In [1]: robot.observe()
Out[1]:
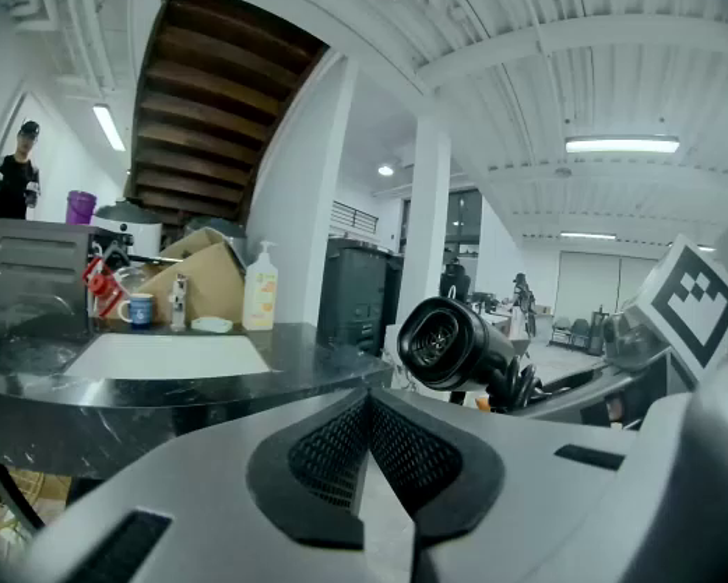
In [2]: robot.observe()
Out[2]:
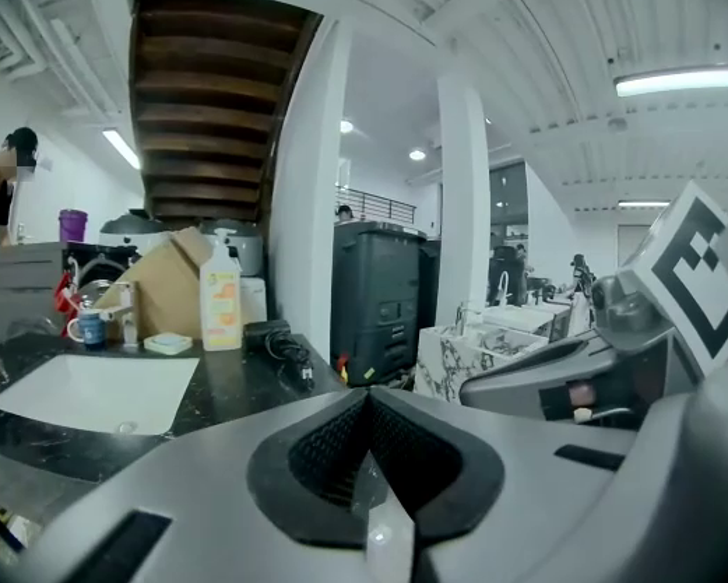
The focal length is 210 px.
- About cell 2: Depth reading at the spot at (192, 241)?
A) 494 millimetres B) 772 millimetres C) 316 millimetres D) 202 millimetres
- A)
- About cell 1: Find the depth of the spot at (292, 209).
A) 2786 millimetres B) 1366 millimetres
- B)
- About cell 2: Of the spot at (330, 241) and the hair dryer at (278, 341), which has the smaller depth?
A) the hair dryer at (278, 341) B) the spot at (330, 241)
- A)
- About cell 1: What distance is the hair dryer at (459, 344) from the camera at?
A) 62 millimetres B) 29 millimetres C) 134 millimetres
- C)
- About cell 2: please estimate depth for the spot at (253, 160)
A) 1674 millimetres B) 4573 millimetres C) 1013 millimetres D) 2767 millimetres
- A)
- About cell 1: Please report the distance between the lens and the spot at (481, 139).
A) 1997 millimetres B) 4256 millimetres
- A)
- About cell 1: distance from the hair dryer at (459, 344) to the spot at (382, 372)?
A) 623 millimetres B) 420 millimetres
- B)
